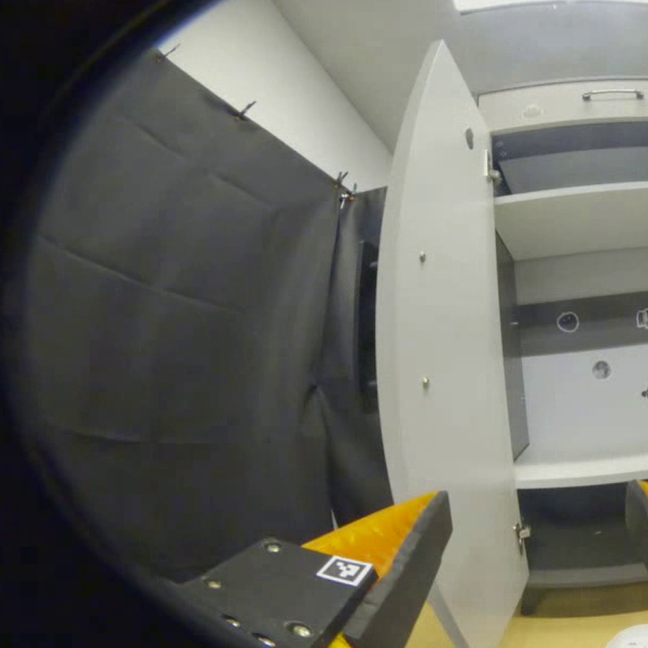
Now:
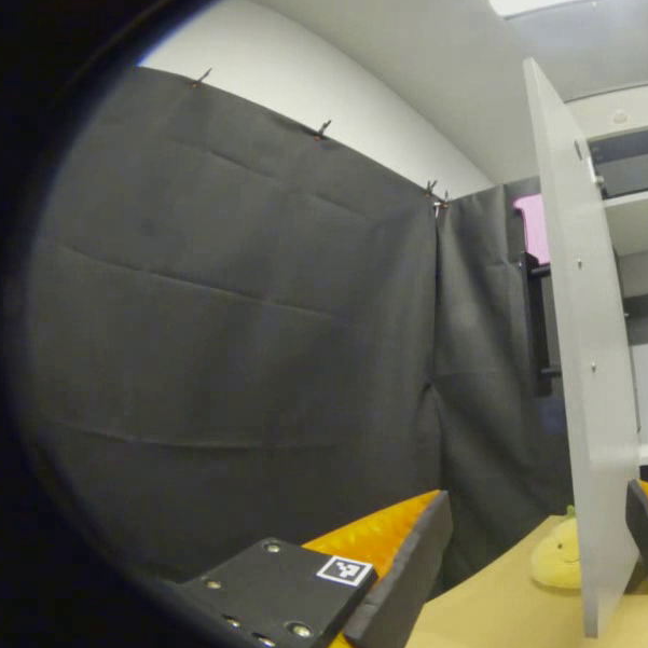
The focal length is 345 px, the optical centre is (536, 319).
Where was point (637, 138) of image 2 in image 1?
[548, 135]
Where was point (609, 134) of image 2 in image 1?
[517, 128]
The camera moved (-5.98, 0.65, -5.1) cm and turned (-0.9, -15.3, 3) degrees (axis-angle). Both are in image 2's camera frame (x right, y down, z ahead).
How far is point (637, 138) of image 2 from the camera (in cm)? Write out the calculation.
Same point in image 1: (548, 135)
Lens distortion: too large to triangulate
Estimated depth ≈ 70.8 cm
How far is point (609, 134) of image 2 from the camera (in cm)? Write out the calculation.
Same point in image 1: (517, 128)
Lens distortion: too large to triangulate
Estimated depth ≈ 69.0 cm
